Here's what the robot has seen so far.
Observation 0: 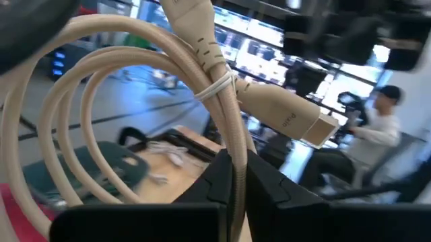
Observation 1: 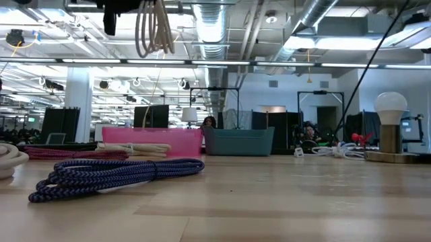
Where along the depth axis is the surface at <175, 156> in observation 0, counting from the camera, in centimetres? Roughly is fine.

70

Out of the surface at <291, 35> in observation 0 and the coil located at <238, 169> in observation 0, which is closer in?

coil located at <238, 169> in observation 0

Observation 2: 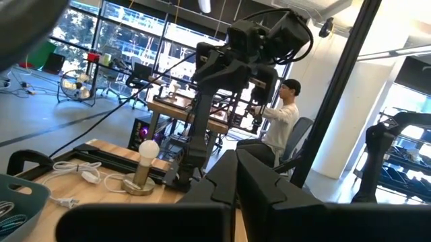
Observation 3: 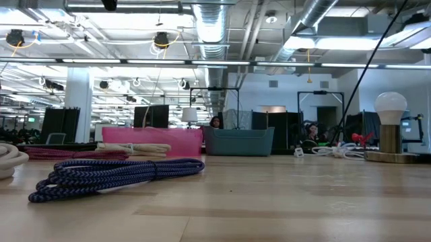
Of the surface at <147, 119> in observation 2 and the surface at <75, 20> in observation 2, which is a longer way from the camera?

surface at <75, 20> in observation 2

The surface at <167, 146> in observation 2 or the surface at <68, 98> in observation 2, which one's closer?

surface at <167, 146> in observation 2

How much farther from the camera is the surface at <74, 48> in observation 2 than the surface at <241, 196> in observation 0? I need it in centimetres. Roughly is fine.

433

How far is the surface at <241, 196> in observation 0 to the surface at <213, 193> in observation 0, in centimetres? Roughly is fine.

3

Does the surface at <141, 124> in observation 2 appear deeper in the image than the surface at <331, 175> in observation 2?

No

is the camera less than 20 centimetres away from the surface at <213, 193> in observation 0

Yes

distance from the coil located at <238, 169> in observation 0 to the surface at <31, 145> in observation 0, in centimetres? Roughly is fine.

231

